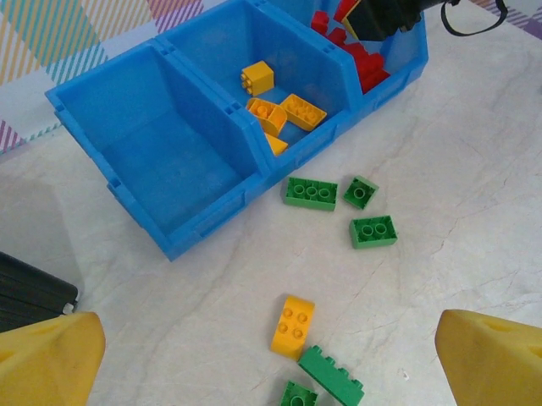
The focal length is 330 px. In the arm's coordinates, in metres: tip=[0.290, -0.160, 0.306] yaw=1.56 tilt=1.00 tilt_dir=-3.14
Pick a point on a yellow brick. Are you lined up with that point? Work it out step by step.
Yellow brick: at (296, 316)
Spot straight below the gripper: (274, 384)
Gap right in the picture: about 0.024 m
Gap up in the picture: about 0.062 m
Picture right, in the arm's axes = (cos(yaw), sin(yaw)) = (cos(1.56), sin(1.56)) = (0.011, 1.000)
Picture up, in the arm's axes = (-sin(yaw), cos(yaw)) = (-1.000, 0.011)
Move = gap right * picture right + gap up * picture up = 0.024 * (0.011, 1.000) + 0.062 * (-1.000, 0.011) = (-0.062, 0.025) m
Target = tip + move = (0.290, -0.160) + (-0.062, 0.025) = (0.228, -0.135) m
Distance to move = sqrt((-0.062)^2 + 0.025^2) = 0.067 m
Lined up (within 0.02 m)? 0.067 >= 0.02, so no
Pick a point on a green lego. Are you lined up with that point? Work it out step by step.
Green lego: at (347, 391)
Spot straight below the gripper: (274, 384)
Gap right in the picture: about 0.068 m
Gap up in the picture: about -0.008 m
Picture right, in the arm's axes = (cos(yaw), sin(yaw)) = (cos(1.56), sin(1.56)) = (0.011, 1.000)
Picture up, in the arm's axes = (-sin(yaw), cos(yaw)) = (-1.000, 0.011)
Move = gap right * picture right + gap up * picture up = 0.068 * (0.011, 1.000) + (-0.008) * (-1.000, 0.011) = (0.009, 0.068) m
Target = tip + move = (0.290, -0.160) + (0.009, 0.068) = (0.299, -0.092) m
Distance to move = sqrt(0.009^2 + 0.068^2) = 0.069 m
Lined up (within 0.02 m)? 0.069 >= 0.02, so no
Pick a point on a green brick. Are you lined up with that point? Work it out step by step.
Green brick: at (307, 194)
Spot straight below the gripper: (274, 384)
Gap right in the picture: about 0.046 m
Gap up in the picture: about 0.211 m
Picture right, in the arm's axes = (cos(yaw), sin(yaw)) = (cos(1.56), sin(1.56)) = (0.011, 1.000)
Picture up, in the arm's axes = (-sin(yaw), cos(yaw)) = (-1.000, 0.011)
Move = gap right * picture right + gap up * picture up = 0.046 * (0.011, 1.000) + 0.211 * (-1.000, 0.011) = (-0.210, 0.048) m
Target = tip + move = (0.290, -0.160) + (-0.210, 0.048) = (0.080, -0.112) m
Distance to move = sqrt((-0.210)^2 + 0.048^2) = 0.215 m
Lined up (within 0.02 m)? 0.215 >= 0.02, so no
